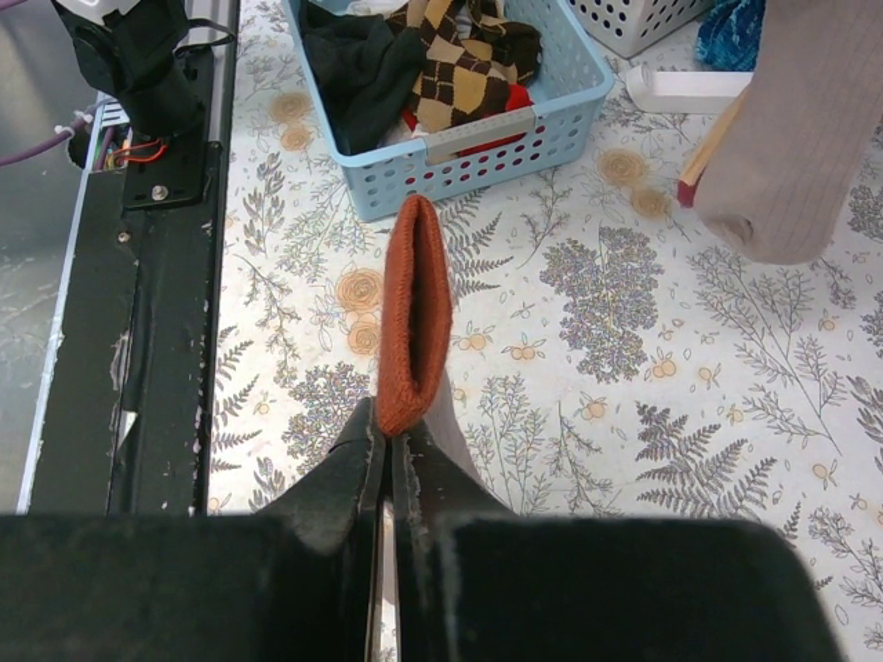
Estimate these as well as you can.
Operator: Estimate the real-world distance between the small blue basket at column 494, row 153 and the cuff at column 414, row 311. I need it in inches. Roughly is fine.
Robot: Roughly 14 in in a straight line.
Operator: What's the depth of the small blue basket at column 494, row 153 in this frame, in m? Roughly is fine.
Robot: About 0.45 m.
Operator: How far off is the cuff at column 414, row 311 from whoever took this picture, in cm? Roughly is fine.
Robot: It's 13 cm away.
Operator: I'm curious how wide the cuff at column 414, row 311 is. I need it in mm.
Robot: Best guess: 15 mm.
